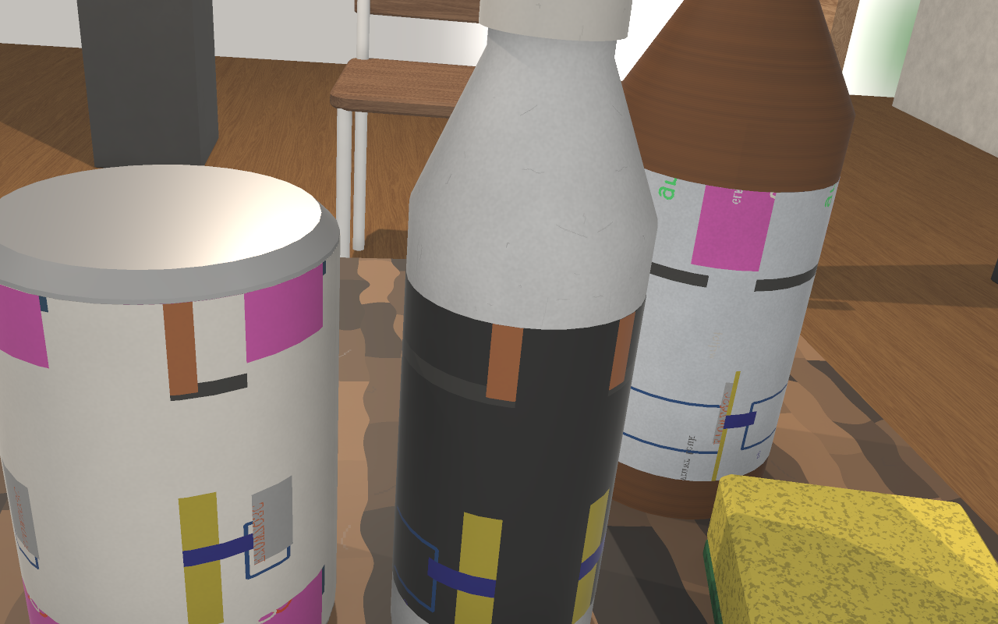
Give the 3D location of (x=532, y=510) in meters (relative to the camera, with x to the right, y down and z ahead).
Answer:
(0.007, 0.044, 0.197)

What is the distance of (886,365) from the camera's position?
1874 mm

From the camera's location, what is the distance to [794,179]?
0.242 meters

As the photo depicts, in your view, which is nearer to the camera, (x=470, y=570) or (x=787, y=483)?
(x=470, y=570)

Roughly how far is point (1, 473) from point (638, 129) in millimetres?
221

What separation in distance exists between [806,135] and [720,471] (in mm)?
107

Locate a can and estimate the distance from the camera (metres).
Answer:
(171, 396), 0.168 metres

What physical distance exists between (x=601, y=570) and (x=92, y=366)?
15.8 cm

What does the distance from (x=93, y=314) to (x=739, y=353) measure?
6.97 inches

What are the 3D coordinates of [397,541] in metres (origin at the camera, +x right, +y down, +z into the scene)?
(-0.025, 0.057, 0.223)

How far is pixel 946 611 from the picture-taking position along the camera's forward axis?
8.46 inches

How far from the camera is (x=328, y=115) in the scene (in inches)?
134.70

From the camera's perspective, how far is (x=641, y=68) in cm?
25.6

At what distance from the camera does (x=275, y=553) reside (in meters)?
0.197

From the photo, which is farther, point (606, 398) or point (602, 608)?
point (602, 608)

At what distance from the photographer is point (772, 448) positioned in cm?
33.1

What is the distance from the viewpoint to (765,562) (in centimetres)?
22.5

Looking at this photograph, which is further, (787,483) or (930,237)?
(930,237)
